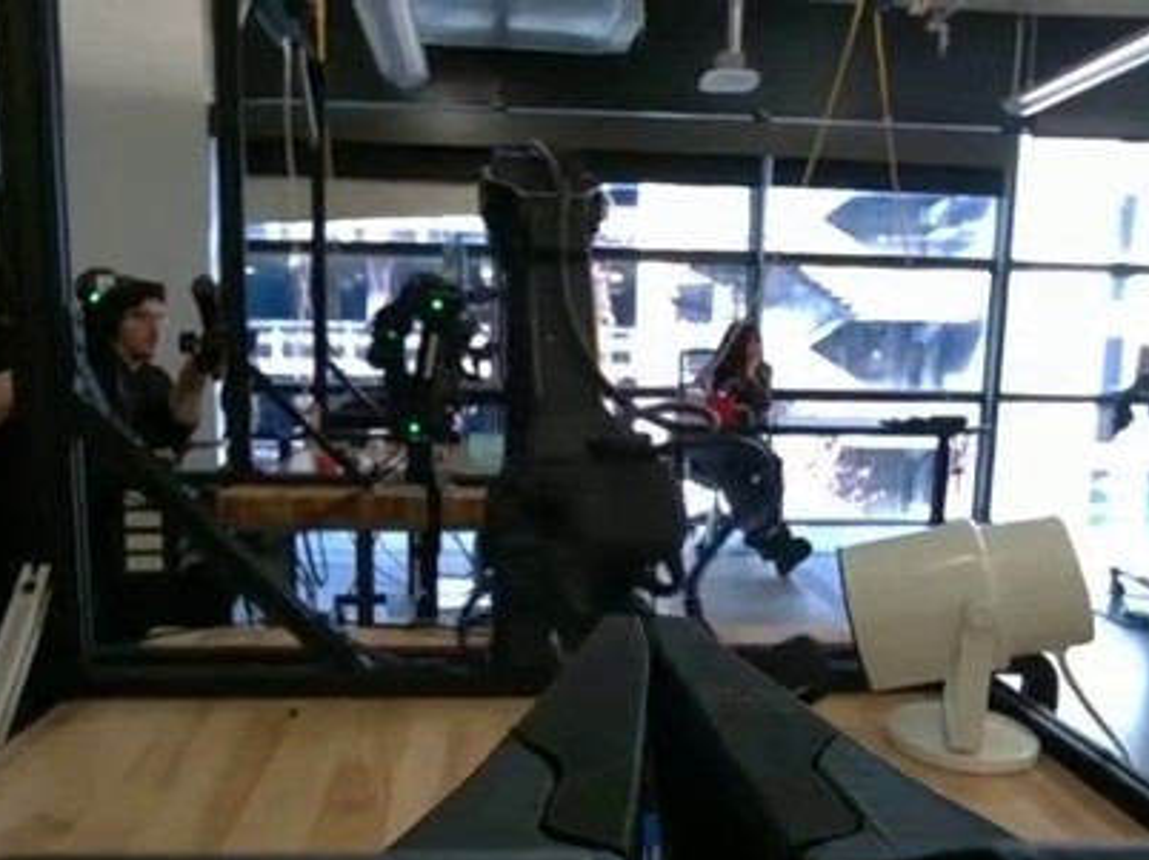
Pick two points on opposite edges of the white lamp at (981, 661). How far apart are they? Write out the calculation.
Actual span ≈ 16.9 cm
Opposite edges: (950, 524), (1007, 772)
Apparent span = √((1007 − 950)² + (772 − 524)²) = 254 px
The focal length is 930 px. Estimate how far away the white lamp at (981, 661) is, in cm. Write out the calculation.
Distance = focal length × actual span ÷ apparent span = 930 × 16.9 ÷ 254 = 61.9 cm
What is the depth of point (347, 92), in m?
4.080
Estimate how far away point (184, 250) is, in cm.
339.5
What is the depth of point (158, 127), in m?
3.304
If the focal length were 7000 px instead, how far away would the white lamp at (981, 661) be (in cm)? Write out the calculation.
Distance = focal length × actual span ÷ apparent span = 7000 × 16.9 ÷ 254 = 465.7 cm
